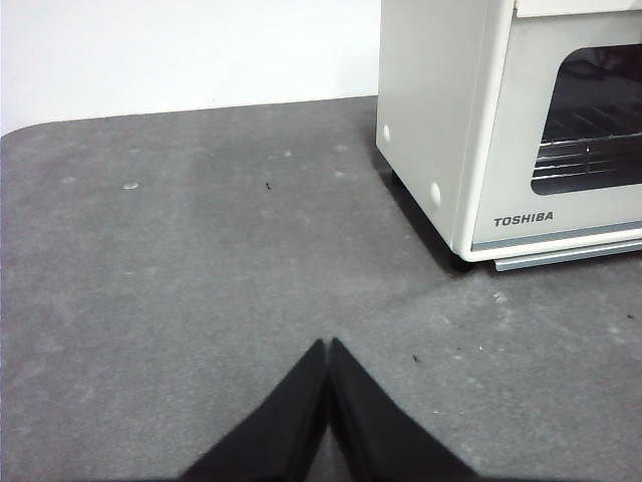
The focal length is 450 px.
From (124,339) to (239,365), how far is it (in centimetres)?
8.0

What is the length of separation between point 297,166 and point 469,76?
27.3 centimetres

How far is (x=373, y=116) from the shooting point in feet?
2.059

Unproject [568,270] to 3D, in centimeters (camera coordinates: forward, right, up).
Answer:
(33.7, 17.6, -2.1)

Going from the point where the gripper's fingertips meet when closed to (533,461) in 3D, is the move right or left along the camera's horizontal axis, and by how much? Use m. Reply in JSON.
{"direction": "right", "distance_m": 0.096}

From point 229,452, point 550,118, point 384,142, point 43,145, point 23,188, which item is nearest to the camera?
point 229,452

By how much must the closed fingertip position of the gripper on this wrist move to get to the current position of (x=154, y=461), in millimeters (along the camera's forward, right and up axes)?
(100, -86, -77)

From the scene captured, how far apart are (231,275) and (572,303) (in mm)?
240

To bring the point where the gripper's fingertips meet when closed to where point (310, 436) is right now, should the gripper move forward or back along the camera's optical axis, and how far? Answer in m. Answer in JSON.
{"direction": "back", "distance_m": 0.032}

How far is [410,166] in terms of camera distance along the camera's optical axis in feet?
1.208

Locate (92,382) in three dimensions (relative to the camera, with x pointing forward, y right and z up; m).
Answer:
(0.265, -0.136, -0.081)

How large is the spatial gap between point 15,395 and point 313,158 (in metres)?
0.357

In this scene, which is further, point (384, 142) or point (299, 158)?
point (299, 158)

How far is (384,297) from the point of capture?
0.317 metres

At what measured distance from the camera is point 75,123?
0.646 meters

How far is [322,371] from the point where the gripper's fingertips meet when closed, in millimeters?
20

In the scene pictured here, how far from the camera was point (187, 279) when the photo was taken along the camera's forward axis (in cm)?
34.0

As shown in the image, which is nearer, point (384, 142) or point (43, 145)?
point (384, 142)

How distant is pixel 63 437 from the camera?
0.235m

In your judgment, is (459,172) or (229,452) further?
(459,172)

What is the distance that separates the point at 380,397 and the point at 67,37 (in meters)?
0.681

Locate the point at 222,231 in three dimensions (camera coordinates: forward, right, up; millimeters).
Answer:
(395, -92, 9)

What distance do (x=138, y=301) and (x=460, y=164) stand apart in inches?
9.28

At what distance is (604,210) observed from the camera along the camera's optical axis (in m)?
0.307

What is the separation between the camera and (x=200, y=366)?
271 millimetres

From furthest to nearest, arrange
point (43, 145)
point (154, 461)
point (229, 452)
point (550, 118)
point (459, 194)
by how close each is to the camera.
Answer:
point (43, 145)
point (459, 194)
point (550, 118)
point (154, 461)
point (229, 452)

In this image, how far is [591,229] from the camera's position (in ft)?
1.029
